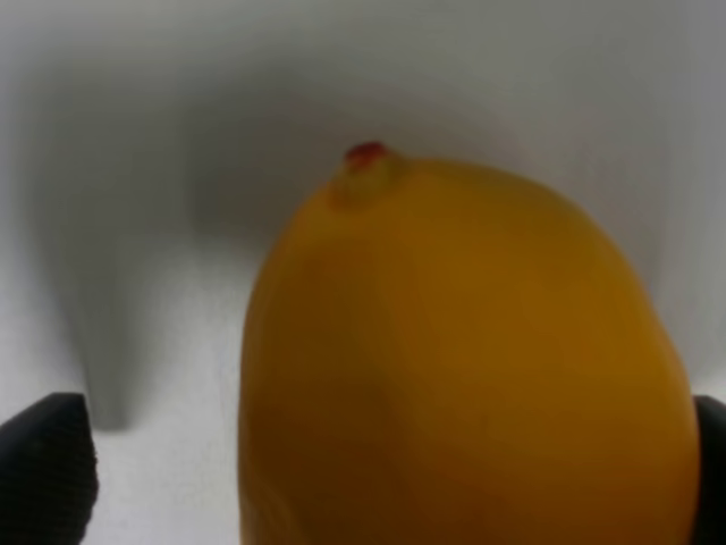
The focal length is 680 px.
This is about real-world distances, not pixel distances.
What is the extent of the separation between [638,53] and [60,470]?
113 mm

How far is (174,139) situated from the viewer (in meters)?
0.108

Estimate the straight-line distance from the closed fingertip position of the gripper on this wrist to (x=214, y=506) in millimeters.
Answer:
40

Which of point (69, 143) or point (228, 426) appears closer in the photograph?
point (69, 143)

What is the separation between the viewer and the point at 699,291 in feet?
0.428

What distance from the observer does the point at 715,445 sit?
102mm

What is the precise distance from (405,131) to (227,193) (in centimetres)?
3.1

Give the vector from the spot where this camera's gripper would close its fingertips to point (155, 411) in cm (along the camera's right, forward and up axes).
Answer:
(-4.2, 0.7, 0.6)

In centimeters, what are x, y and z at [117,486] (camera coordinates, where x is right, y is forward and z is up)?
(-4.7, 13.2, -4.0)

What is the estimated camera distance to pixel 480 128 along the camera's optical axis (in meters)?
0.113

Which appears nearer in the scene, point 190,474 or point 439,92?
point 439,92

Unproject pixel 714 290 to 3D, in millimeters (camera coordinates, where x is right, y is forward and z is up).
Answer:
(67, 131, -2)

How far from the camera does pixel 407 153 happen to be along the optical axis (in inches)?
4.45

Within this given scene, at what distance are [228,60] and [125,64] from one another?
0.050ft

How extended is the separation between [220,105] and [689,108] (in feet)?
0.254

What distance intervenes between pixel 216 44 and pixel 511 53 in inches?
1.80

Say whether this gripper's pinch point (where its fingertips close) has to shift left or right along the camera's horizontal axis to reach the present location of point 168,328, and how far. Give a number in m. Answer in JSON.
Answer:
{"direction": "left", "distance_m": 0.038}

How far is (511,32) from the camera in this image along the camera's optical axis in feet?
0.353

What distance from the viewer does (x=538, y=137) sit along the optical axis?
0.377 feet

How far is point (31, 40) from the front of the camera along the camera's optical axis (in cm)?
10.0

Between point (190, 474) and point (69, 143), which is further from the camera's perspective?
point (190, 474)

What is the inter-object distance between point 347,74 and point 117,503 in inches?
3.61

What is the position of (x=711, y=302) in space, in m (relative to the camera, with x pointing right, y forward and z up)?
(0.067, 0.132, -0.005)

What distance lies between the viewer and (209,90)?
10.6 cm
